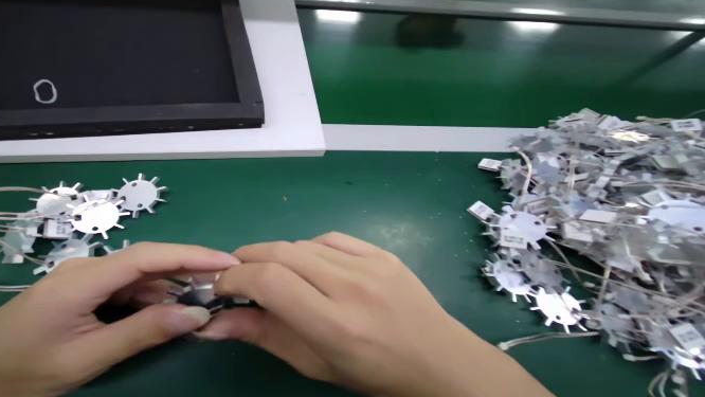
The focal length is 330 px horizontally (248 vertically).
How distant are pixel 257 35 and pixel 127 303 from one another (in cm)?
32.5

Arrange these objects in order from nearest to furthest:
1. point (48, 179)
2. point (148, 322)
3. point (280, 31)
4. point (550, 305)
point (148, 322) → point (48, 179) → point (550, 305) → point (280, 31)

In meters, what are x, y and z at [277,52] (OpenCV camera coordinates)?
(-0.073, -0.194, 0.300)

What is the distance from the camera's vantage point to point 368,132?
31.4 centimetres

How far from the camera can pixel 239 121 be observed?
0.785 feet

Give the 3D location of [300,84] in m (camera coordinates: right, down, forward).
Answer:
(-0.048, -0.142, 0.291)

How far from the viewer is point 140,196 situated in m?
0.216

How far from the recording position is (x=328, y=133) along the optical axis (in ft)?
0.988

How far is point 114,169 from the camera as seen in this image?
22.4 centimetres

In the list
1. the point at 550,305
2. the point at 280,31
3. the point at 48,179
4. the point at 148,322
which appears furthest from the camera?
the point at 280,31

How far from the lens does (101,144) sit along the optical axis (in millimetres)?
220

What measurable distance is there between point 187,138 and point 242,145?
4.5 cm

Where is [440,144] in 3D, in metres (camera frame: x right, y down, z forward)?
(0.081, -0.069, 0.326)

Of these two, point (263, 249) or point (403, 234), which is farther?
point (403, 234)

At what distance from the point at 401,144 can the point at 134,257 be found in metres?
0.250

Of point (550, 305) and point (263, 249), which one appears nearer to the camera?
point (263, 249)

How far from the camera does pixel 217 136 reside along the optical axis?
24.9cm

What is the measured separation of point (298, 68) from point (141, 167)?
19.3 centimetres

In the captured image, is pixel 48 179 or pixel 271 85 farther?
pixel 271 85

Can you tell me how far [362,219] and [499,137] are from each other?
187 mm

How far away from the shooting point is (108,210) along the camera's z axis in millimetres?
207

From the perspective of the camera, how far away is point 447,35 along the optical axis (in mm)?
1150

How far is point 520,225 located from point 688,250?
90mm
